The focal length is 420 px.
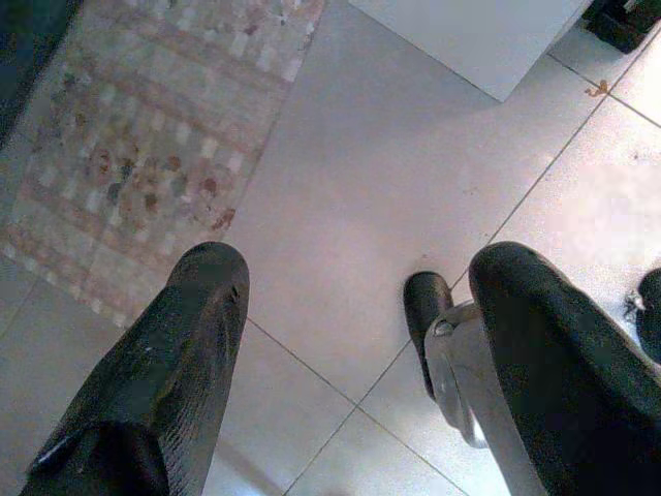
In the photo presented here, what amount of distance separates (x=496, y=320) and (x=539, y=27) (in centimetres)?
38.5

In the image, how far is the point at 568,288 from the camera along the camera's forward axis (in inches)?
3.01

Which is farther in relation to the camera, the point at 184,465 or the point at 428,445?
the point at 428,445

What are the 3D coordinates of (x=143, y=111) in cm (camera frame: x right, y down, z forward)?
(-30.5, -22.0, 67.0)

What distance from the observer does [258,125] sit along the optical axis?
2.084 ft

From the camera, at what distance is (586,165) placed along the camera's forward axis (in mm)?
558

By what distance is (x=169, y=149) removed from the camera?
26.23 inches

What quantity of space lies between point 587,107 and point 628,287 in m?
0.248

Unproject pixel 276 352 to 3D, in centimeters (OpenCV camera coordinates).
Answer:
(-8.9, 16.5, 65.8)

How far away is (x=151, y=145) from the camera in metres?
0.672

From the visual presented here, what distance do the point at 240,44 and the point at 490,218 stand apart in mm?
451

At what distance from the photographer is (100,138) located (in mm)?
690

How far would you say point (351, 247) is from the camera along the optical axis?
624 millimetres

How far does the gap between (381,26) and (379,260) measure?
1.097 feet

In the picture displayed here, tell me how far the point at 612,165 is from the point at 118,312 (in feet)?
2.580

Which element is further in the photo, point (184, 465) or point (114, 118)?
point (114, 118)

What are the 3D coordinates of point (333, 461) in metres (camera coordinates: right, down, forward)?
(0.001, 0.336, 0.655)

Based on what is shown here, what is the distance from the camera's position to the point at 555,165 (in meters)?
0.565

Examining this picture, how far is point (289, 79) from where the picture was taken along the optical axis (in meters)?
0.621

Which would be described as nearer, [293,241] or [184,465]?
[184,465]

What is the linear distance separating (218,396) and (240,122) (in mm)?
616

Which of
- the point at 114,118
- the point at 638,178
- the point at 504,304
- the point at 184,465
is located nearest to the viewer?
the point at 184,465

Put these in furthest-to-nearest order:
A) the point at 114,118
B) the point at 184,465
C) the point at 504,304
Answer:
the point at 114,118, the point at 504,304, the point at 184,465
